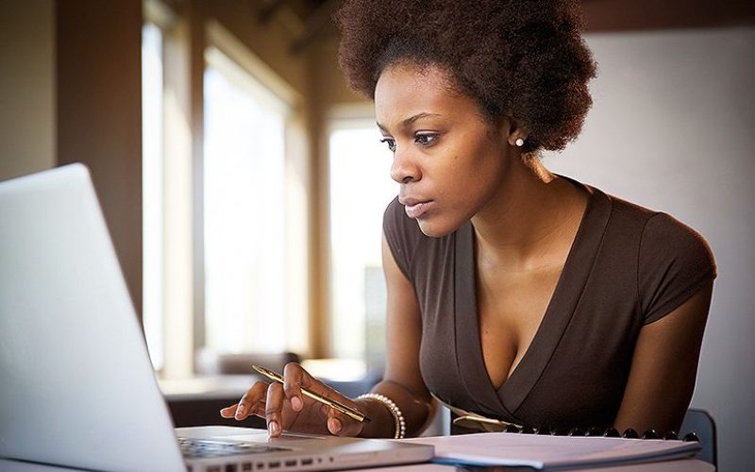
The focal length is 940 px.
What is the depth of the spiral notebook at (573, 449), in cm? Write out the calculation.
Edges: (411, 440), (697, 451)
Actual size ≈ 27.5 cm
Size in the image = √((697 − 411)² + (451 − 440)²) = 286 px
Distance from the camera = focal length × actual size ÷ size in the image = 940 × 27.5 ÷ 286 = 90.4 cm
